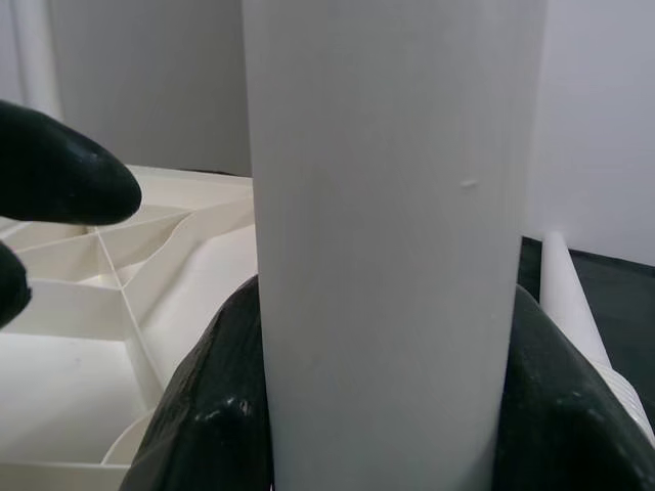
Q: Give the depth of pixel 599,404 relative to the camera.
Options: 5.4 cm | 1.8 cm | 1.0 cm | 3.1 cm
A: 5.4 cm
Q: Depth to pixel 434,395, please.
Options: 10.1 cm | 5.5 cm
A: 5.5 cm
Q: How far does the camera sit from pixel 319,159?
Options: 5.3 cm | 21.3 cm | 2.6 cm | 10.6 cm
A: 5.3 cm
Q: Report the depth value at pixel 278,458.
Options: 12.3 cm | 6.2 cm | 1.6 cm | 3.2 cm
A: 6.2 cm
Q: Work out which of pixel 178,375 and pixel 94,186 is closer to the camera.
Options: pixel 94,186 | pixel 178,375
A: pixel 178,375
